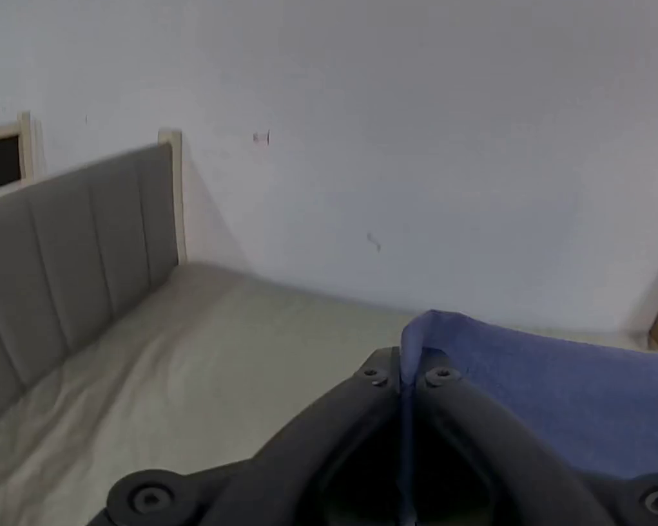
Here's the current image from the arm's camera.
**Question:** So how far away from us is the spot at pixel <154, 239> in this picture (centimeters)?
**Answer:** 99.2 cm.

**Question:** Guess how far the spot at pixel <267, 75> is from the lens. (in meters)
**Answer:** 0.809 m.

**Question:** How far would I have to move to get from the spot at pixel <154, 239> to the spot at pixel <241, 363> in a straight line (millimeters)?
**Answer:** 452 mm.

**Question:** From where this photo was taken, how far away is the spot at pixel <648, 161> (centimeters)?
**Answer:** 67.4 cm.

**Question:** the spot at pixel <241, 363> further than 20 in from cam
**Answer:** Yep.

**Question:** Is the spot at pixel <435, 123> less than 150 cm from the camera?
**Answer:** Yep.

